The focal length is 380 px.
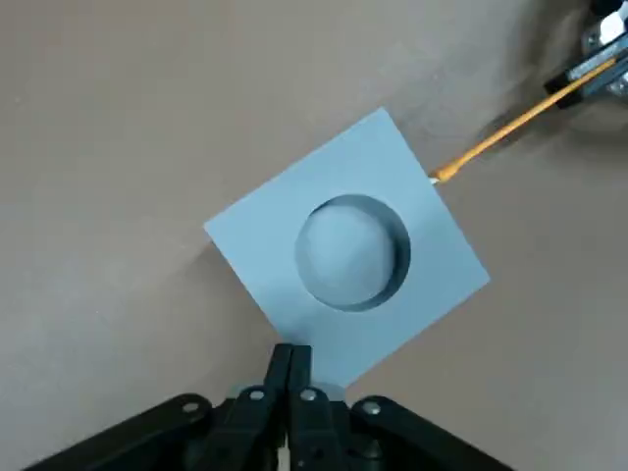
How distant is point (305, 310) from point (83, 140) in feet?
0.567

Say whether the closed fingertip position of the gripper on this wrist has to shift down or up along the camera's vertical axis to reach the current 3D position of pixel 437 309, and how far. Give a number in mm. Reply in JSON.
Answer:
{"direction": "up", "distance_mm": 21}

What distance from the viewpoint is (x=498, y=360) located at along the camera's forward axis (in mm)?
257

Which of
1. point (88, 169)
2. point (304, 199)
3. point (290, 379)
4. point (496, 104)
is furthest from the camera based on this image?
point (496, 104)

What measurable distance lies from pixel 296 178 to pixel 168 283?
0.407 feet

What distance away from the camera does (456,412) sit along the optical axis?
0.255 metres

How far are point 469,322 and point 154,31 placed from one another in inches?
10.61

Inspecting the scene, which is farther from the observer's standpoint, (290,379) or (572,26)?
(572,26)

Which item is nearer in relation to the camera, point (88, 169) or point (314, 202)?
point (314, 202)

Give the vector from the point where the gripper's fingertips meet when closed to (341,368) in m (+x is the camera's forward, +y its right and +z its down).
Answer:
(0.005, 0.019, 0.003)

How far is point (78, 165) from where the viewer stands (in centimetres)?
22.4

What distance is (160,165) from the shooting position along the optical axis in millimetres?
229

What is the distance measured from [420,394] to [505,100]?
0.666ft

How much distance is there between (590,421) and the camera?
26.5 centimetres

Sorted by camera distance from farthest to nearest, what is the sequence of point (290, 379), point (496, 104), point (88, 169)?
1. point (496, 104)
2. point (88, 169)
3. point (290, 379)

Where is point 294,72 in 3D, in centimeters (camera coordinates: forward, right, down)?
(23.5, -1.3, -10.5)

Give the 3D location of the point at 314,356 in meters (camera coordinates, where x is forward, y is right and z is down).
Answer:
(0.160, -0.001, 0.049)

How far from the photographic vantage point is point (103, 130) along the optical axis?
0.738ft

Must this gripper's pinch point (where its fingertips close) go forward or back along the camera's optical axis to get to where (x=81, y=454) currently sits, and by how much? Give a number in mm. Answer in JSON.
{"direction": "back", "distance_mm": 72}

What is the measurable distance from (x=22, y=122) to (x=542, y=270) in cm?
33.9

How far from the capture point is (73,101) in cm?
22.3

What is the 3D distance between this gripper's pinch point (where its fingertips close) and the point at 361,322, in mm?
33

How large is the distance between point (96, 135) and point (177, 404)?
0.187m

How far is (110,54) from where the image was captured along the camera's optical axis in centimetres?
22.3

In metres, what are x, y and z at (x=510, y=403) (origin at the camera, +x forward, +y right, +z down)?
(0.259, 0.134, 0.112)

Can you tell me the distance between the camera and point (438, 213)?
16.3 cm

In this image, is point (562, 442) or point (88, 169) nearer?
point (88, 169)
